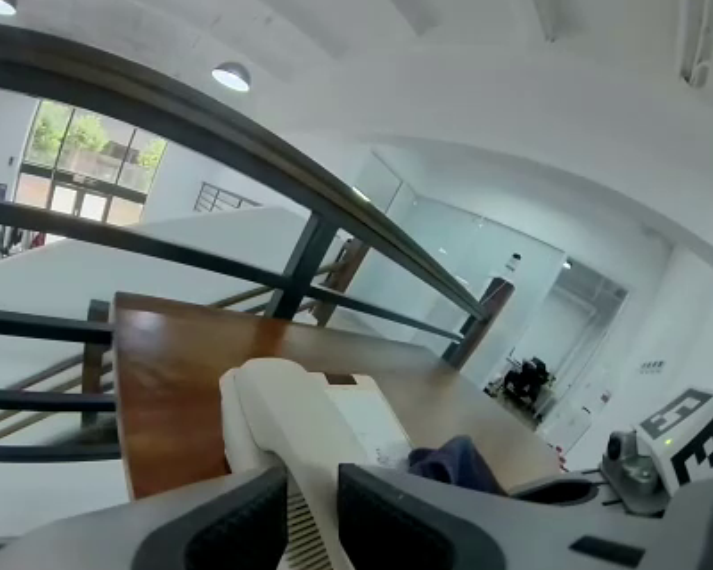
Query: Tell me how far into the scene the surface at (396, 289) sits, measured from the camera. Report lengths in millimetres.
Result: 4437
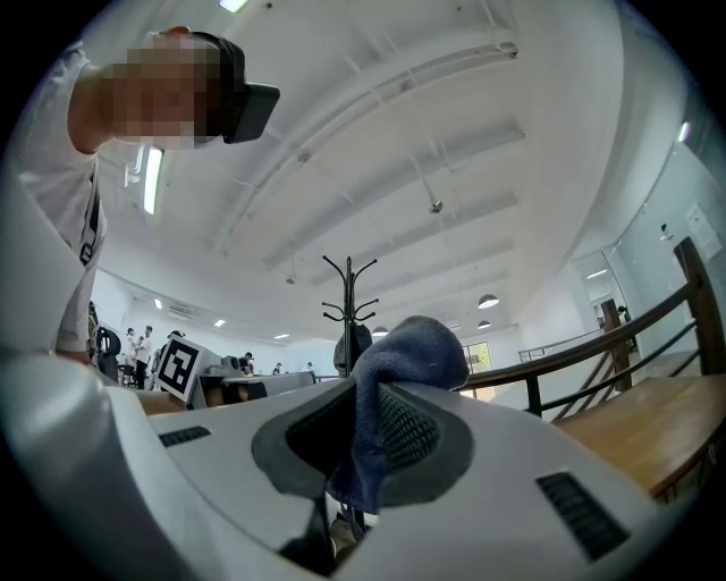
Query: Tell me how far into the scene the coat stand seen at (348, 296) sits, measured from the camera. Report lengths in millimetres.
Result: 966
